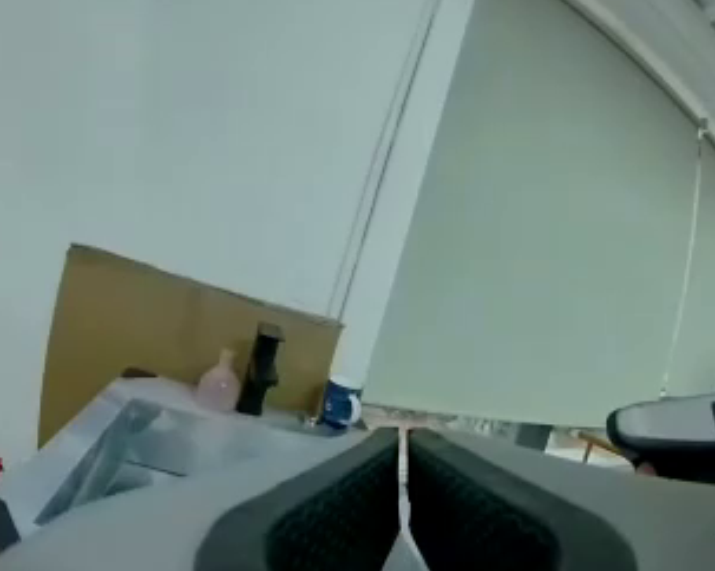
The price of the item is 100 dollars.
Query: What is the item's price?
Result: The item's price is 100 dollars.
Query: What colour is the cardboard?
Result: The cardboard is brown.
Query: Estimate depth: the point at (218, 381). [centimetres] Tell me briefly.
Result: 64.3 cm from the camera.
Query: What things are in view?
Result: In view are a pink bottle, a black upright object, a dark blue and white item, a cardboard sheet, a pale blind with a cord, a sink-like basin and the gripper's jaws.
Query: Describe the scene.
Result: The tilted view looks past a gripper's dark jaws towards a pale wall and a large window covering. Several small items stand on a light surface to the left, with a flat panel propped behind them. A grey and black object sits at the right edge.
